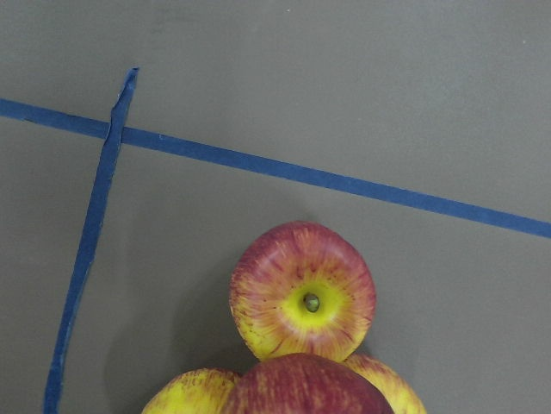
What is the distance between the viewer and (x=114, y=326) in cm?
22.5

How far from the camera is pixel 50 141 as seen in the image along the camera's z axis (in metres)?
0.22

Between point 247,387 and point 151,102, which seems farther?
point 151,102

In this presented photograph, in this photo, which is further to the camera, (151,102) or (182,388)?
(151,102)

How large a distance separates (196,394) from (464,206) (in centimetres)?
18.7

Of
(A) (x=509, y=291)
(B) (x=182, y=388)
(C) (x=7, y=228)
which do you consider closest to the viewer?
(B) (x=182, y=388)

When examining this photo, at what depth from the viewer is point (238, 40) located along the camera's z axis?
0.24 m

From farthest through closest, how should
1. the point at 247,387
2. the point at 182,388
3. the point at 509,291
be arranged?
the point at 509,291, the point at 182,388, the point at 247,387

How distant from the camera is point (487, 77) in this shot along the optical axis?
0.825 ft

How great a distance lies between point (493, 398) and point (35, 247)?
11.27 inches

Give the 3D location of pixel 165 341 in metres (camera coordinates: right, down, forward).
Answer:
(-0.062, 0.076, 0.227)

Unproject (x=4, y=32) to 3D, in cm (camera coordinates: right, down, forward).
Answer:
(-15.2, -9.9, 22.3)

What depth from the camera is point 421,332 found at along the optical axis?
24.2 centimetres

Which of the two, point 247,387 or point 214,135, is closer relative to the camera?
point 247,387

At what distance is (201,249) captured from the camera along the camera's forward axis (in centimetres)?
23.1

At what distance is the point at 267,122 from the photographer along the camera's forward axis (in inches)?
9.31

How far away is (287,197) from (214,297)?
0.07 m

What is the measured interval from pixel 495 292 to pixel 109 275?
0.23m

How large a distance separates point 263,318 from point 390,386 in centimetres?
7.2

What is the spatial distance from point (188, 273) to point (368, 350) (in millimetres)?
116

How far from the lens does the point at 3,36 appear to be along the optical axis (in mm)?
223

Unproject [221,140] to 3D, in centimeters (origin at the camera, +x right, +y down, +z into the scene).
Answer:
(-3.1, -4.0, 23.3)

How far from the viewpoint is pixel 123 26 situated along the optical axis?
0.23m
